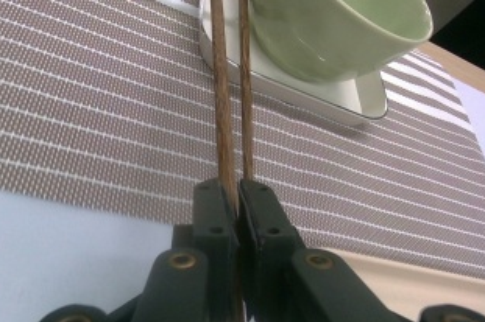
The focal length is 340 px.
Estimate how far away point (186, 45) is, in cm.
21.2
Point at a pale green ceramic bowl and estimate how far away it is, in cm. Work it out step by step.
Location: (329, 41)
Edges: (258, 41), (424, 41)
Size in pixels = 424 - 258 = 166 px
Physical size: about 9.6 cm
Depth = focal length * physical size / size in pixels = 340 * 9.6 / 166 = 19.7 cm
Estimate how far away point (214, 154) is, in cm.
18.3
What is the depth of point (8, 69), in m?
0.156
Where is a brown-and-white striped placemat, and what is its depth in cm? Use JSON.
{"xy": [42, 98], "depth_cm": 15.7}
